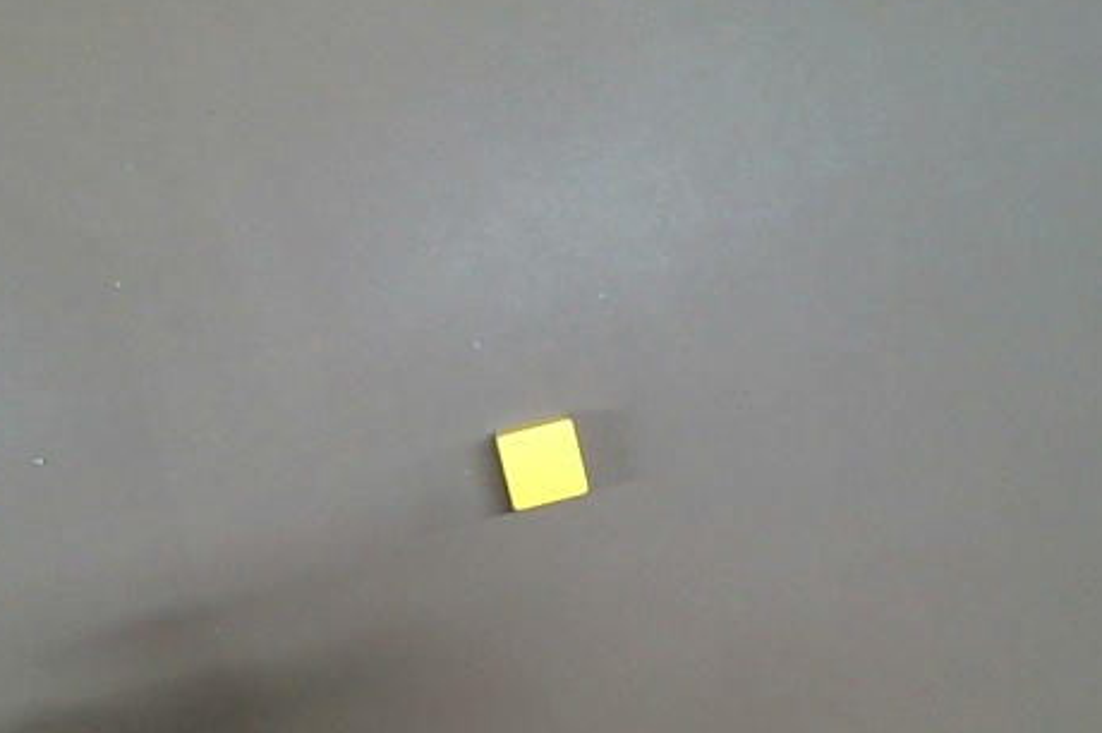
the yellow block depth value: 24 inches.
grip width for the yellow block: 2 inches.
